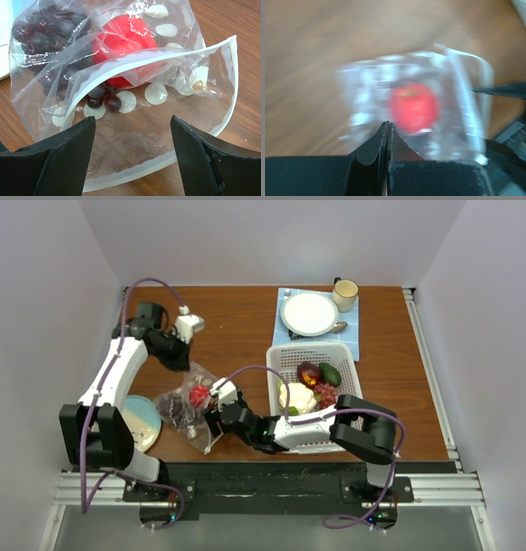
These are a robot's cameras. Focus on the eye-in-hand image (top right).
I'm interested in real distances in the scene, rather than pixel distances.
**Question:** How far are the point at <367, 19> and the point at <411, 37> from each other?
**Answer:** 7.4 cm

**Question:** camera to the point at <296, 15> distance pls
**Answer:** 21.8 cm

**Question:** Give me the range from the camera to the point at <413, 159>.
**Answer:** 7.4 cm

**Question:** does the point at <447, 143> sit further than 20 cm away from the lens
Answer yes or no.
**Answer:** yes

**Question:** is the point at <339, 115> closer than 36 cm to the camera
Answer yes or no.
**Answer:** yes

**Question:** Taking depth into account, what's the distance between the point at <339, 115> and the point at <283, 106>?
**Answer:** 8.6 cm

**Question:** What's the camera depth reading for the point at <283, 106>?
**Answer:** 24.7 cm

